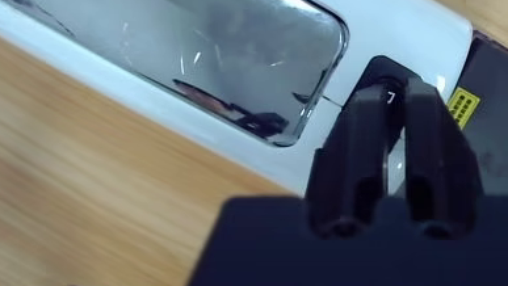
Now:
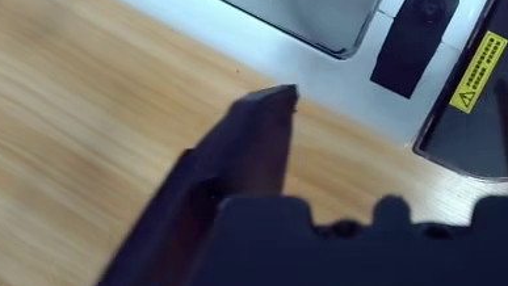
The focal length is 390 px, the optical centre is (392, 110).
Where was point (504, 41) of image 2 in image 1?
[476, 99]
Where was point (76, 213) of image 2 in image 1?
[4, 221]
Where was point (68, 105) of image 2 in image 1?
out of view
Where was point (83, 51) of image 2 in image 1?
out of view
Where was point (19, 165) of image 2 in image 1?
out of view
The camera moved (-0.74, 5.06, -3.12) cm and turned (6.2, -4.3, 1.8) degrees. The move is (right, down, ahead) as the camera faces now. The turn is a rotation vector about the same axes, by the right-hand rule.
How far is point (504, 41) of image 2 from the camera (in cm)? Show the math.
Same point in image 1: (476, 99)
Lens distortion: small
With the camera's turn undone = (476, 99) rotated by (-6.2, 4.3, -1.8) degrees = (508, 138)
Shift in y = 138 - 41 = 97 px
Pixels from centre = 138 - 110 = 28 px
Depth = (focal length · move down - pixels from centre · move ahead) / shift = (390 · 5.06 - 28 · (-3.12)) / 97 = (1973.4 - (-87.36)) / 97 = 2060.76 / 97 = 21.2 cm
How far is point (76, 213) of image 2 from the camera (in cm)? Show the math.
Same point in image 1: (4, 221)
Lens distortion: too large to triangulate
Depth by eye ≈ 41.1 cm
